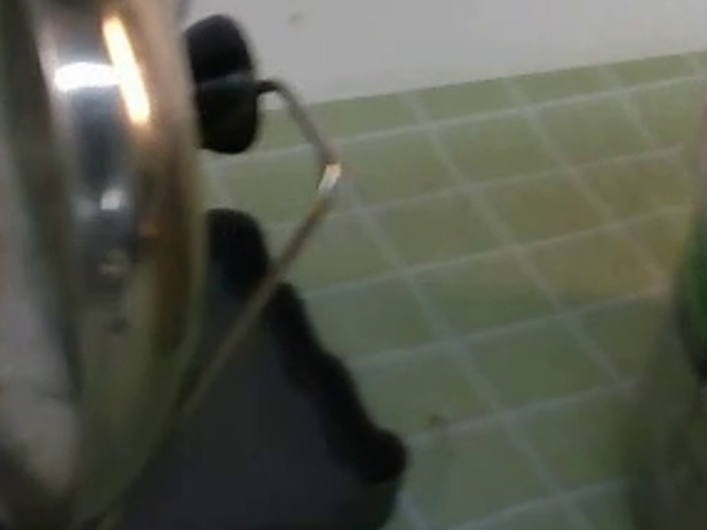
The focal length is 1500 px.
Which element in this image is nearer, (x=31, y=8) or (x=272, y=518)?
(x=31, y=8)

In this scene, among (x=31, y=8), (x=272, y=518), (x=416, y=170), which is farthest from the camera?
(x=416, y=170)

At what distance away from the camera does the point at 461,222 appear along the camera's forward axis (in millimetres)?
612

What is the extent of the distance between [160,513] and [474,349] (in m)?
0.137

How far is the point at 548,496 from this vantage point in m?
0.495

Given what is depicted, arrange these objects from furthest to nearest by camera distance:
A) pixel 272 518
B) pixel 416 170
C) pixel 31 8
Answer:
1. pixel 416 170
2. pixel 272 518
3. pixel 31 8

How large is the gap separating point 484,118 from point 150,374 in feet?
1.204

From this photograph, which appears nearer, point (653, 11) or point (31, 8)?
point (31, 8)

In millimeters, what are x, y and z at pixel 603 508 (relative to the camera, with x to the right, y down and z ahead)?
(83, 81, 492)

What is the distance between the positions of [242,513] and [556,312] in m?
0.159

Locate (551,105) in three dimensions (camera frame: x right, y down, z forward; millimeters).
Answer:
(91, -73, 688)

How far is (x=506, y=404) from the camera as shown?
0.529 meters

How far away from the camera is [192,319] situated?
34.0cm

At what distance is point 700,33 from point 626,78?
43 mm

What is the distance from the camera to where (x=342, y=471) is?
496 mm

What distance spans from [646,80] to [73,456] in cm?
43.8

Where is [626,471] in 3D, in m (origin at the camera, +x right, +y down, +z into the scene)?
(0.093, 0.071, 0.508)

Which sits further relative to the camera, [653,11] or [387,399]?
[653,11]

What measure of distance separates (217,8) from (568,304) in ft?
0.604

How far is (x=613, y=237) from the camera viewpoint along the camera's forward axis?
61.4cm

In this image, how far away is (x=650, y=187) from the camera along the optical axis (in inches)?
25.42

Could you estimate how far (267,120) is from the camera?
658 millimetres

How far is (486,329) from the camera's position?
561 millimetres
